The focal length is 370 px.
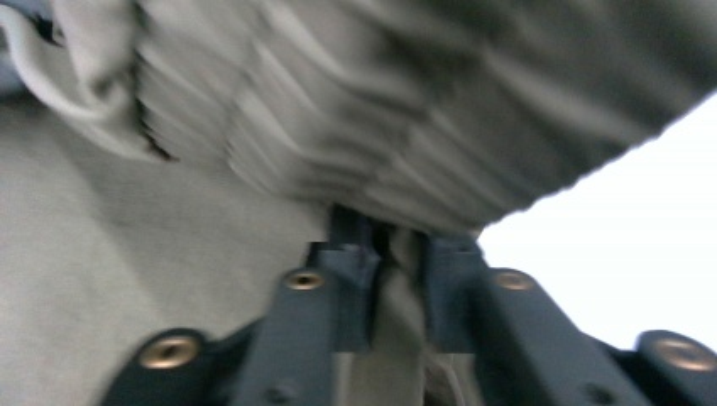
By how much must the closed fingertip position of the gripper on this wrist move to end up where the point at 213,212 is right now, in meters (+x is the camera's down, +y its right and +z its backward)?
(-0.003, -0.055, -0.006)

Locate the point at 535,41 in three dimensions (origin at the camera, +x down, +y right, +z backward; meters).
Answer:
(-0.020, 0.022, -0.046)

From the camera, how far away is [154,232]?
0.113 metres

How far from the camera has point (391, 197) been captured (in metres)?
0.080

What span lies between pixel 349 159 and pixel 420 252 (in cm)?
3.0

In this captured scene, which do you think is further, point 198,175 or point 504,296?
point 198,175

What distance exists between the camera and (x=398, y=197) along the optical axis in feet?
0.258

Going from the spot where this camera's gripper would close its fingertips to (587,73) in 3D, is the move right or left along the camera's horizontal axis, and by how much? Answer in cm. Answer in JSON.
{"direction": "right", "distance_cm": 2.1}

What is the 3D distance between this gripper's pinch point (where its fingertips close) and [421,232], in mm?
25

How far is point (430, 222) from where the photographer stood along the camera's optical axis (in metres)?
0.082

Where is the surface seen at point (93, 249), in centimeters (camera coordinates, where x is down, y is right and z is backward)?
(1.4, -7.9, -10.9)

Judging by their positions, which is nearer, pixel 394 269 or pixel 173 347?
pixel 173 347

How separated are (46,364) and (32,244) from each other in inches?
1.42

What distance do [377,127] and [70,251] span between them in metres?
0.102

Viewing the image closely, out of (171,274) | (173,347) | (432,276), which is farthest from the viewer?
(171,274)

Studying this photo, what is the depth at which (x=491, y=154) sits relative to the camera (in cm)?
6.2

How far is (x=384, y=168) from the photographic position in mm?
75

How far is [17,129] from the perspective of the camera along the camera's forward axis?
13.5 centimetres

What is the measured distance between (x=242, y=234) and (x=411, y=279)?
0.184 ft

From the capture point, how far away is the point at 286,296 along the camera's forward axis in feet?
0.207

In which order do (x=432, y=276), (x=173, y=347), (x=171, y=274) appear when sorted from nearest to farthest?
(x=173, y=347)
(x=432, y=276)
(x=171, y=274)

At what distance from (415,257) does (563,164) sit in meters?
0.040

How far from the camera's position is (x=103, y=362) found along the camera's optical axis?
0.319ft

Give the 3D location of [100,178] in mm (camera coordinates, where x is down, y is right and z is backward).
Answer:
(-8, -86, -122)

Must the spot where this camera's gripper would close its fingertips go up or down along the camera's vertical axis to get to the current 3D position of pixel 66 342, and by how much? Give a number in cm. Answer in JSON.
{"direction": "down", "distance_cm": 3.1}

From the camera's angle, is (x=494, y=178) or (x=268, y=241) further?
(x=268, y=241)
